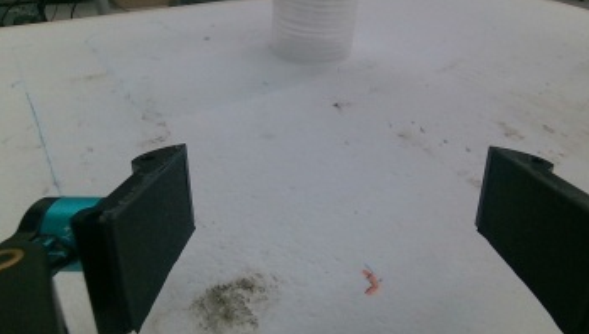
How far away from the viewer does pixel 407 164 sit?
0.682 feet

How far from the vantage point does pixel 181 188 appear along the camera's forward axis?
0.10 metres

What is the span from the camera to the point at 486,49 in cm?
35.6

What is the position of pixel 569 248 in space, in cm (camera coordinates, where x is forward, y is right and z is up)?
(7.2, 5.5, -1.6)

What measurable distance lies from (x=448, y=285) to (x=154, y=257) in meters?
0.12

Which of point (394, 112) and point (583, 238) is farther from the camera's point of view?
point (394, 112)

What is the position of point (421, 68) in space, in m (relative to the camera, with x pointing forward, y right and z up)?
(0.312, 0.109, 0.085)

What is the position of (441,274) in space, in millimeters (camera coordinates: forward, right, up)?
(152, 62, -45)

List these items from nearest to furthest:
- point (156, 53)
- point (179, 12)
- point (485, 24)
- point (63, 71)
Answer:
point (63, 71)
point (156, 53)
point (179, 12)
point (485, 24)

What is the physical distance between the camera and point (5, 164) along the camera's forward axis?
0.19m

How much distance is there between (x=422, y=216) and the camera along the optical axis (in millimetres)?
177

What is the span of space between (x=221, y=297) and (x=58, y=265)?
7.7 centimetres

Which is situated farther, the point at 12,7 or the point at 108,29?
the point at 12,7

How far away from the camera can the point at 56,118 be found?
0.22 metres

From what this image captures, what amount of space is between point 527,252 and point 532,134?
7.59 inches

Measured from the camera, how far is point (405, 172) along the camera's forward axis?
20.2 cm

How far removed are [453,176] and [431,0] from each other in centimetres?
37.9

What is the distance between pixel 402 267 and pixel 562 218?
0.285 feet

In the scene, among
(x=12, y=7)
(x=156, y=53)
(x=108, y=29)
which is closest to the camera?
(x=156, y=53)

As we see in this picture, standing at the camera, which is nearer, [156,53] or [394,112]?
[394,112]

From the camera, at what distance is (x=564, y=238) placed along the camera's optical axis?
0.239 ft

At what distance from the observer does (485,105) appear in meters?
0.27

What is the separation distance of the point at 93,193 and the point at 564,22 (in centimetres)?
55.1
